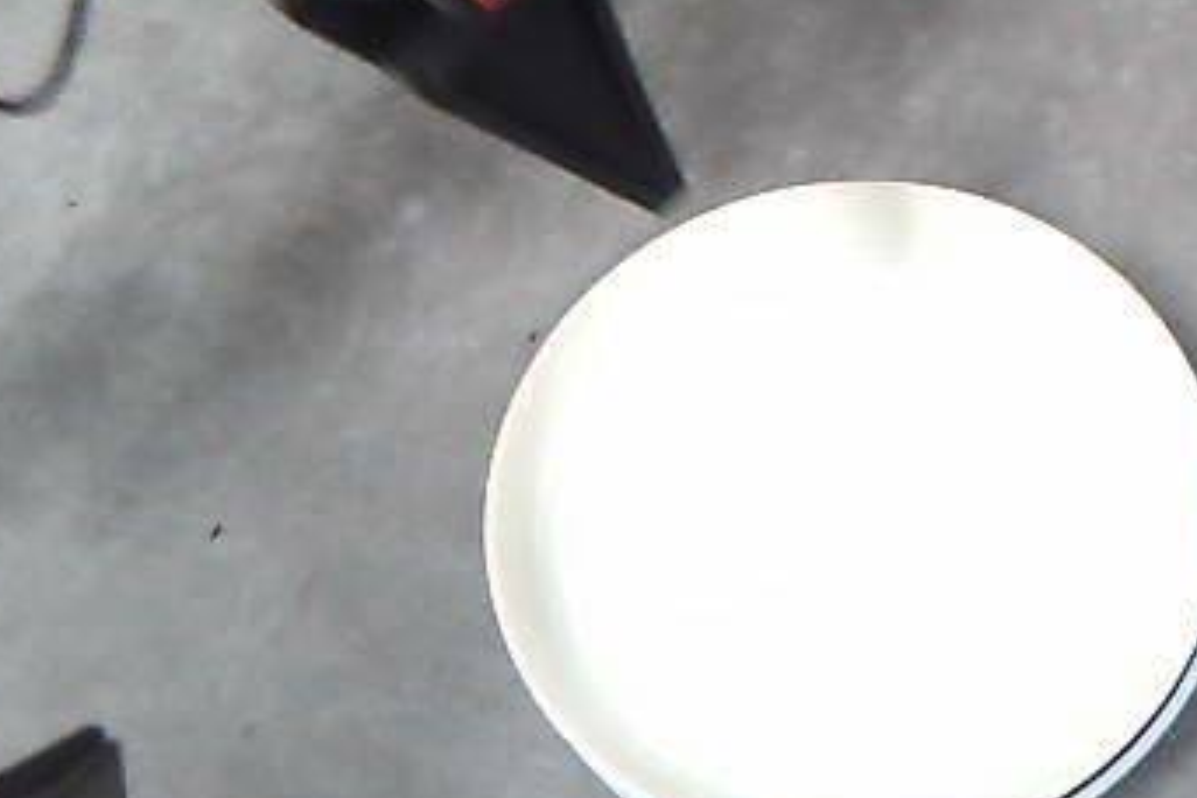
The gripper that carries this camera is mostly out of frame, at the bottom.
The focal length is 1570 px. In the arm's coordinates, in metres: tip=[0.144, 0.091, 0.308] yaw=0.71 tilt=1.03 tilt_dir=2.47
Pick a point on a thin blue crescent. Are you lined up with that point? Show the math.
Thin blue crescent: pixel (1181, 698)
Going straight down, the gripper lands: below the image
Error right in the image ≈ 0.044 m
Error up in the image ≈ 0.127 m
Image right, in the arm's axes = (cos(yaw), sin(yaw)) = (cos(0.71), sin(0.71)) = (0.758, 0.652)
Image up, in the arm's axes = (-sin(yaw), cos(yaw)) = (-0.652, 0.758)
Move = error right × image right + error up × image up = 0.044 × (0.758, 0.652) + 0.127 × (-0.652, 0.758) = (-0.049, 0.125) m
Goal = tip + move = (0.144, 0.091) + (-0.049, 0.125) = (0.095, 0.216) m
Distance to move = √((-0.049)² + 0.125²) = 0.134 m
Lined up (within 0.02 m)? 0.134 ≥ 0.02, so no
